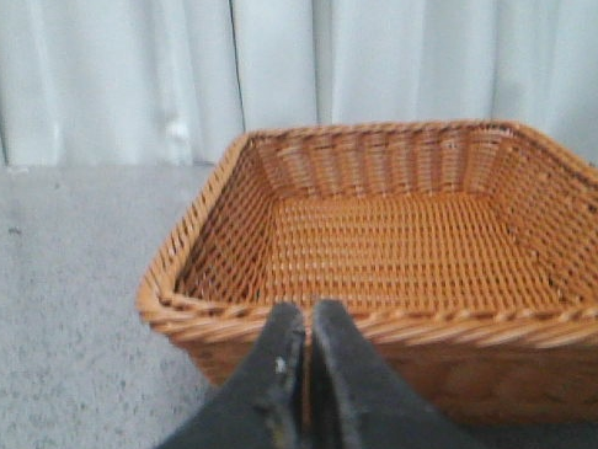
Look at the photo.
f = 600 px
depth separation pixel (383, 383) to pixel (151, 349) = 9.6 inches
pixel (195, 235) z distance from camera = 11.7 inches
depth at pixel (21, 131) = 27.9 inches
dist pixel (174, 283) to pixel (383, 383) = 7.1 inches
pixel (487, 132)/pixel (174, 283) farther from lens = Pixel (487, 132)
